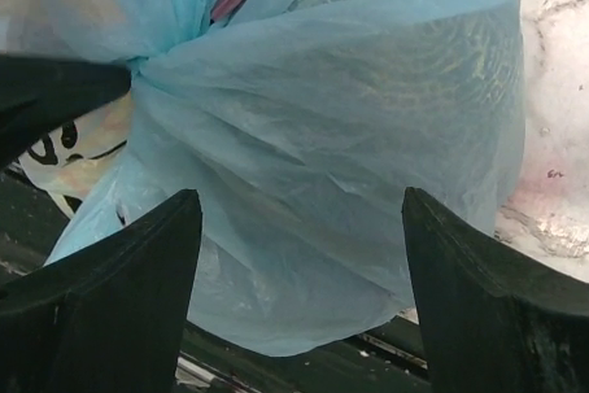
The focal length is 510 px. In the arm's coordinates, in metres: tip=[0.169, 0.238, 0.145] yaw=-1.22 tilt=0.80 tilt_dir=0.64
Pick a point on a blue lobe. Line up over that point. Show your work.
Blue lobe: at (344, 158)
Going straight down, the gripper lands at: (309, 195)
Gap right in the picture ≈ 0.011 m
Gap up in the picture ≈ 0.012 m
Picture right, in the arm's axes = (cos(yaw), sin(yaw)) = (cos(-1.22), sin(-1.22)) = (0.344, -0.939)
Picture up, in the arm's axes = (-sin(yaw), cos(yaw)) = (0.939, 0.344)
Move = gap right * picture right + gap up * picture up = 0.011 * (0.344, -0.939) + 0.012 * (0.939, 0.344) = (0.015, -0.006) m
New position = tip + move = (0.169, 0.238) + (0.015, -0.006) = (0.184, 0.232) m
Length of the move = sqrt(0.015^2 + (-0.006)^2) = 0.016 m
Lined up before the move (within 0.02 m)? 0.016 < 0.02, so yes
